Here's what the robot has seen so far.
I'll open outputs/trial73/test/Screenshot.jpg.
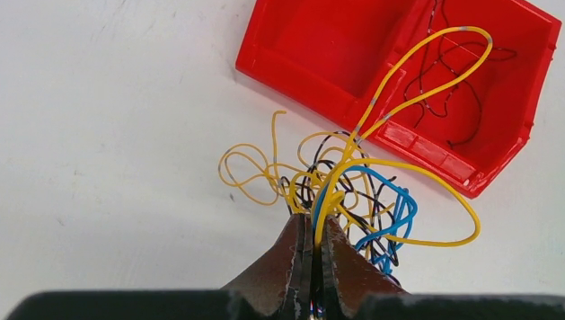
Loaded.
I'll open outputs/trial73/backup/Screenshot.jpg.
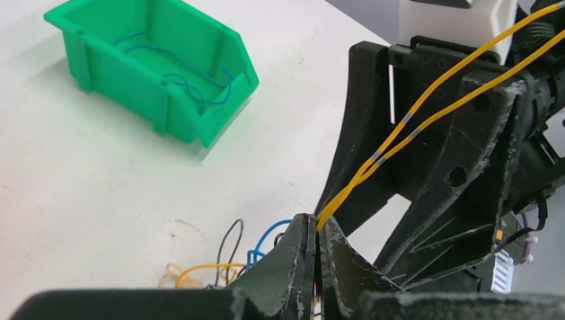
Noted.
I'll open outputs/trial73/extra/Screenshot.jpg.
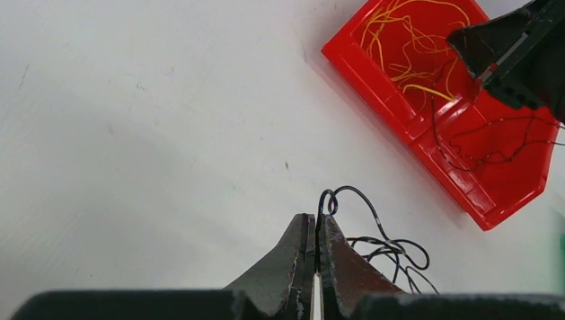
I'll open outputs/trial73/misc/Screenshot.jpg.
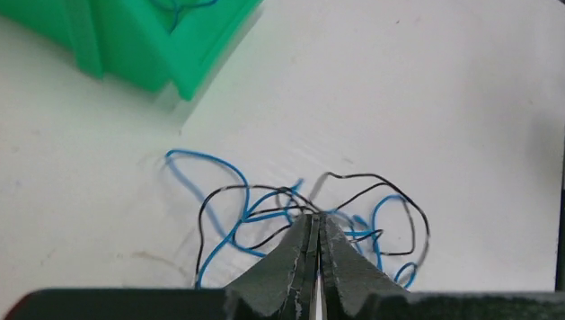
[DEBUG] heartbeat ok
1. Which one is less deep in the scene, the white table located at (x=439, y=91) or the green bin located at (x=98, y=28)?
That would be the green bin.
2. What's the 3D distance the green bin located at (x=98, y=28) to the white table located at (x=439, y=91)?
Best guess: 23.9 centimetres.
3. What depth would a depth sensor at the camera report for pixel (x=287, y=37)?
Approximately 28.2 centimetres.
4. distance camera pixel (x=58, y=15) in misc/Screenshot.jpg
I'd say 20.1 centimetres.
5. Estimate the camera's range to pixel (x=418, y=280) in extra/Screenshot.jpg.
It's about 33.8 centimetres away.
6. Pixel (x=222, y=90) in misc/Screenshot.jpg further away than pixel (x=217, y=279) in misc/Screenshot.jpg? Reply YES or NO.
YES
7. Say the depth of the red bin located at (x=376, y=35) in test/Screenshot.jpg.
Around 39.9 centimetres.
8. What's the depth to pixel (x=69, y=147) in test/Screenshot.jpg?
Approximately 33.2 centimetres.
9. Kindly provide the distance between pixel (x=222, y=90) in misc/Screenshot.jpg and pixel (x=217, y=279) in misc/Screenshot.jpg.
Somewhere around 11.4 centimetres.
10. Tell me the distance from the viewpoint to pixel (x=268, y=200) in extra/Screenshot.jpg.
Roughly 30.2 centimetres.
